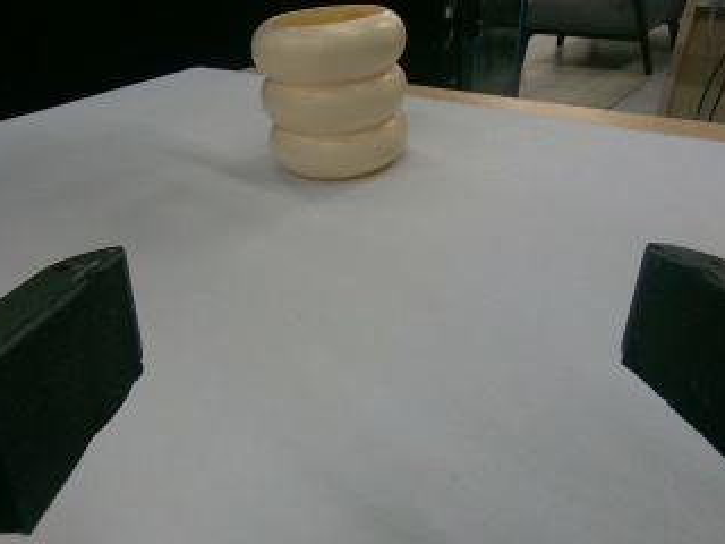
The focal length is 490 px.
farther one between point <118, 384> and point <431, 313>: point <431, 313>
range point <118, 384> to point <515, 75>: 230 centimetres
farthest of point <205, 57> and point <678, 341>: point <205, 57>
depth to point <395, 100>: 33 centimetres
point <515, 75> depth estimate: 210 centimetres
depth reading for point <492, 368>: 19 centimetres
